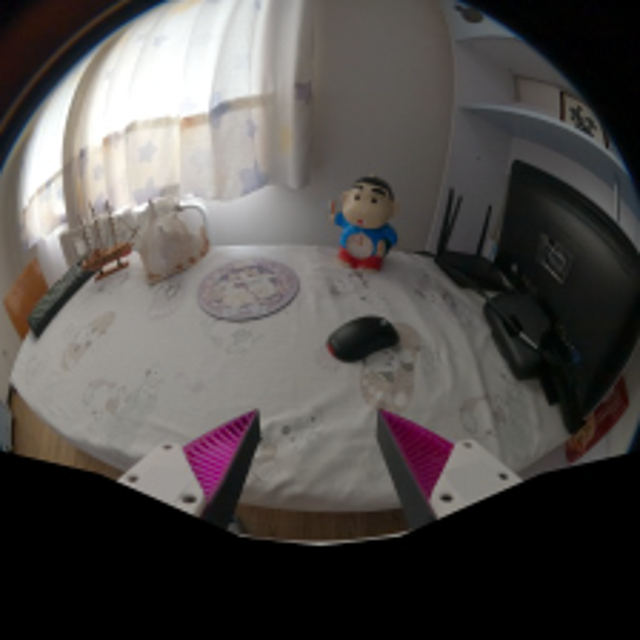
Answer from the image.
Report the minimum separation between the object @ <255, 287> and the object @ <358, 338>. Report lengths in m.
0.127 meters
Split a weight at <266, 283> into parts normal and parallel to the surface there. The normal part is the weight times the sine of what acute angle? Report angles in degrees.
89°
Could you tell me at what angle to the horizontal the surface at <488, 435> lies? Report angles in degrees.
0°
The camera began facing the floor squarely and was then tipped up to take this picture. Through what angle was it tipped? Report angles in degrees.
46°
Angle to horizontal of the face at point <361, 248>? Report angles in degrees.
87°
